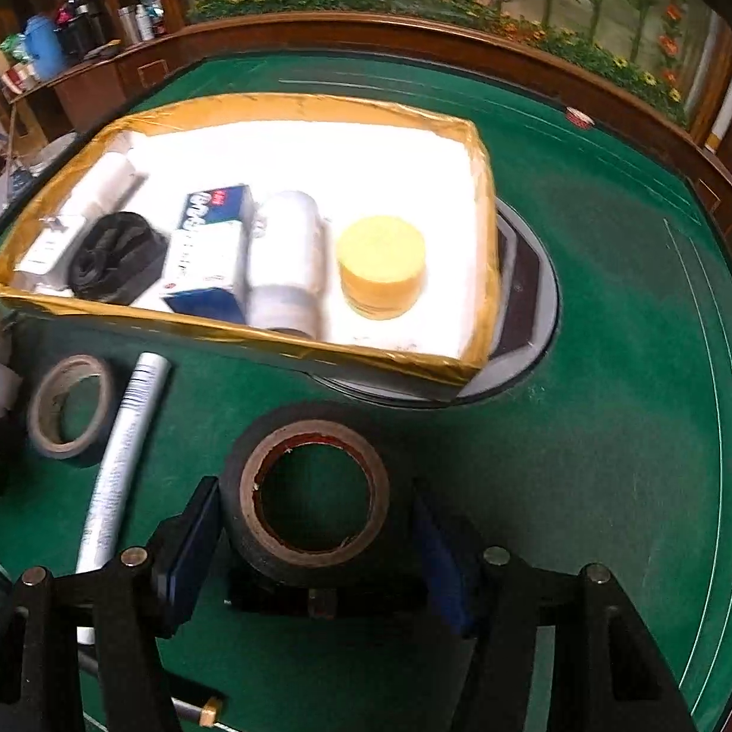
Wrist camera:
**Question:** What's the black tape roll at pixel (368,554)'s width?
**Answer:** Probably around 6.2 cm.

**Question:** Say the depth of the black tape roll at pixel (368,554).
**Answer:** Its depth is about 10.9 cm.

